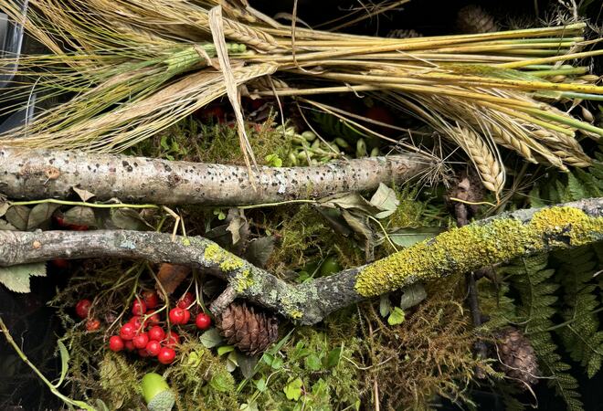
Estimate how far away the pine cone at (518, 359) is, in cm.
34.3
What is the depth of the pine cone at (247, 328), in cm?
30.3
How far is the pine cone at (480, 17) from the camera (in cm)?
35.0
